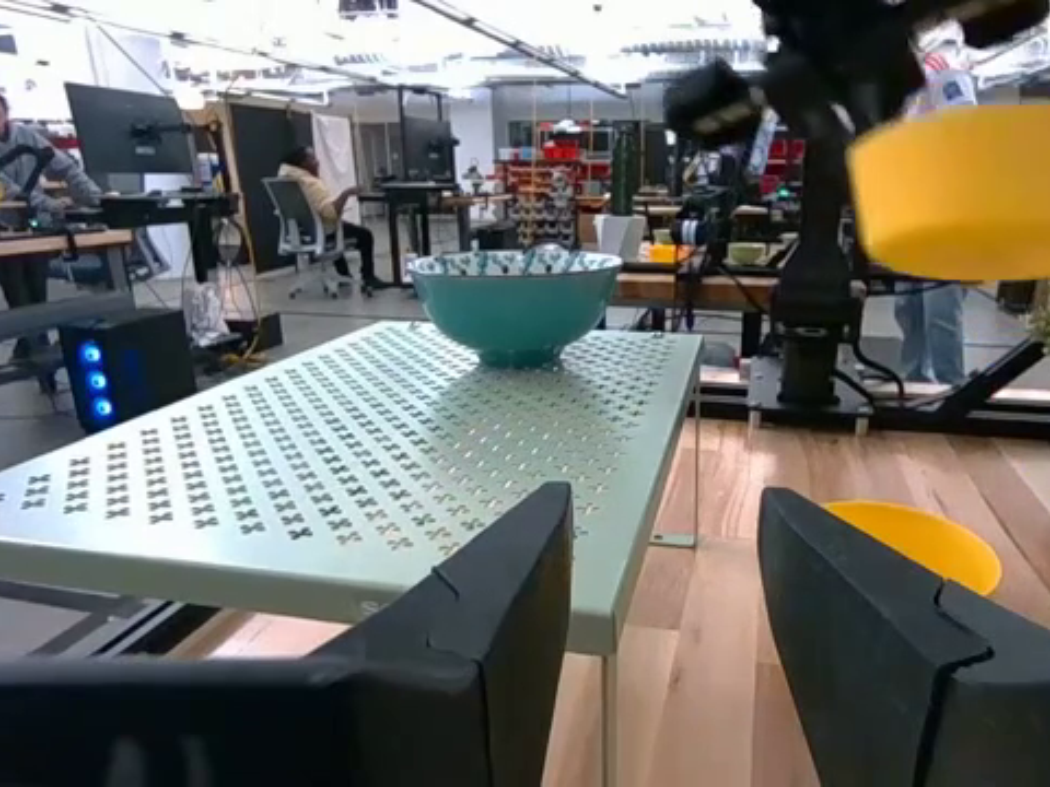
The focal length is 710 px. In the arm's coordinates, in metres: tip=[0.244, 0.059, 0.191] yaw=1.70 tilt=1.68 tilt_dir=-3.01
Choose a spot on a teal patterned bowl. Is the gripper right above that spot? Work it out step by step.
Teal patterned bowl: at (517, 302)
Going straight down, the gripper lands: below the image
Gap right in the image ≈ -0.063 m
Gap up in the image ≈ 0.269 m
Image right, in the arm's axes = (cos(yaw), sin(yaw)) = (cos(1.70), sin(1.70)) = (-0.129, 0.992)
Image up, in the arm's axes = (-sin(yaw), cos(yaw)) = (-0.992, -0.129)
Move = gap right × image right + gap up × image up = -0.063 × (-0.129, 0.992) + 0.269 × (-0.992, -0.129) = (-0.259, -0.097) m
Target = tip + move = (0.244, 0.059) + (-0.259, -0.097) = (-0.015, -0.038) m
Length of the move = √((-0.259)² + (-0.097)²) = 0.277 m
Lined up (within 0.02 m)? 0.277 ≥ 0.02, so no
